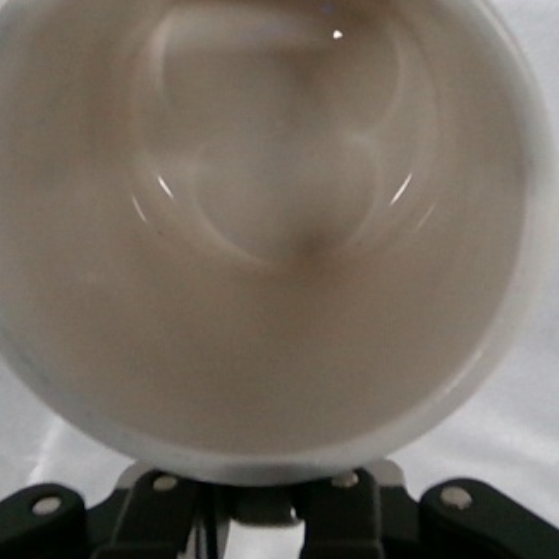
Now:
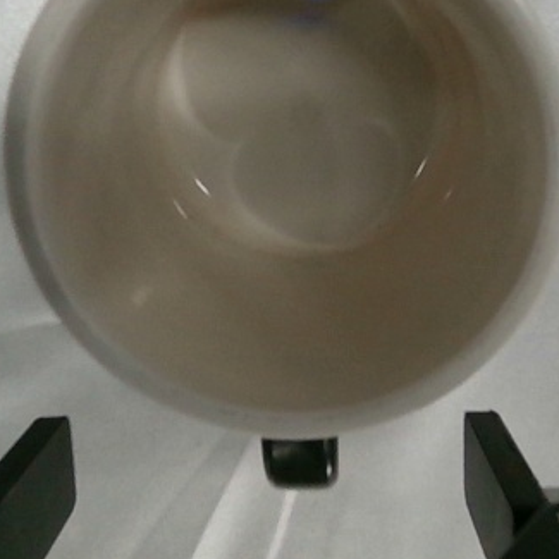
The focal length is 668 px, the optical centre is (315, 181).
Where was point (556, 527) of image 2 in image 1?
on the gripper
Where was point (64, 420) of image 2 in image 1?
on the gripper
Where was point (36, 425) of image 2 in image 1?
on the gripper
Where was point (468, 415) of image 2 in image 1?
on the gripper
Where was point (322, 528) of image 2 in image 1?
out of view
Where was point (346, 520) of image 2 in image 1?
out of view
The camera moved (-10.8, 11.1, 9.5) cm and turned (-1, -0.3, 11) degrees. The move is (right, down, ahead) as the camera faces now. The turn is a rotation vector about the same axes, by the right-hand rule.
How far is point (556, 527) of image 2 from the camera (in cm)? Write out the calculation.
Match in image 1: it moves with the camera, so can't triangulate
Estimated depth ≈ 10.3 cm
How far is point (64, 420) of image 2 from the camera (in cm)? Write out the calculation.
Match in image 1: it moves with the camera, so can't triangulate
Estimated depth ≈ 14.4 cm
